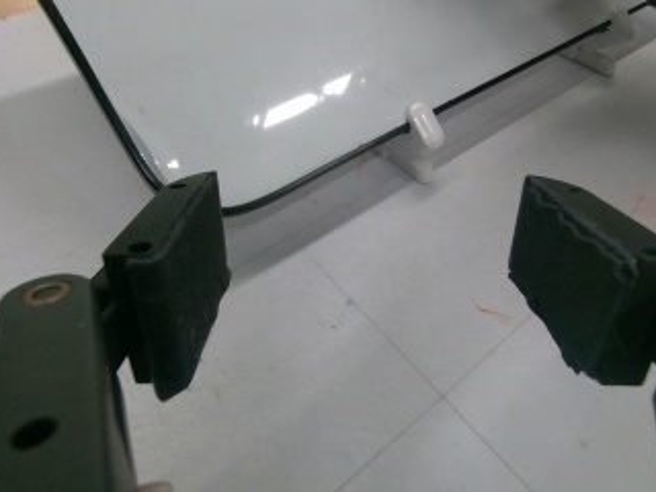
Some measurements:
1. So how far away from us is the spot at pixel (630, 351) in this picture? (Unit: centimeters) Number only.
7.9
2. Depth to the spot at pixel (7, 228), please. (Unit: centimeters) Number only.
19.8
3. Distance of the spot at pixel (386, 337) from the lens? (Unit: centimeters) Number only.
16.7
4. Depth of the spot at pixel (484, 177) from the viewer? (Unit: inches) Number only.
8.8
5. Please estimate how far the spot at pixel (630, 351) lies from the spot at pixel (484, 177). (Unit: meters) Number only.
0.155
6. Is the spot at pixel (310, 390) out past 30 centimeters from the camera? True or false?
false
